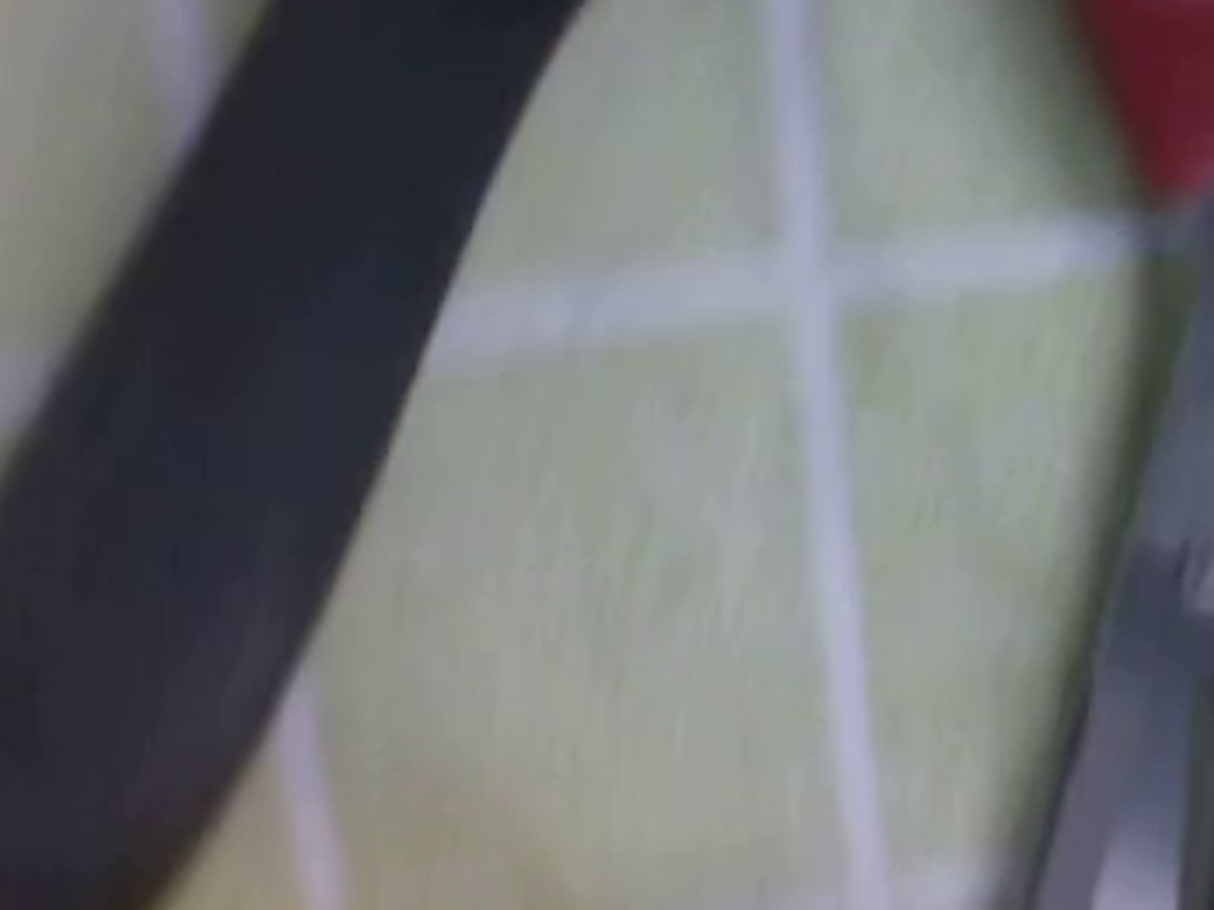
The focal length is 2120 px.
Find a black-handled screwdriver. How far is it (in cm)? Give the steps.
Location: (267, 442)
Edge pixels: (97, 311), (385, 454)
Size in pixels = √((385 - 97)² + (454 - 311)²) = 322 px
True size ≈ 2.1 cm
Distance = focal length × true size / size in pixels = 2120 × 2.1 / 322 = 13.8 cm
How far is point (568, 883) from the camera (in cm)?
16.0
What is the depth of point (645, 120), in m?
0.15
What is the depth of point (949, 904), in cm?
16.6
